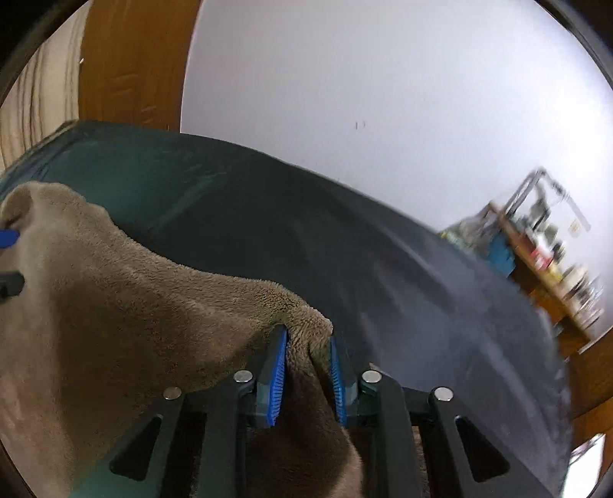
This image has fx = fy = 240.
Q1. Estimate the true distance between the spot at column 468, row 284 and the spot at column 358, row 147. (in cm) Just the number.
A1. 116.6

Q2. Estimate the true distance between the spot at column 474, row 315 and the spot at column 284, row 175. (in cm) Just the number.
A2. 26.0

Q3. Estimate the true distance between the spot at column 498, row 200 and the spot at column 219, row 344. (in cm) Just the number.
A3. 160.9

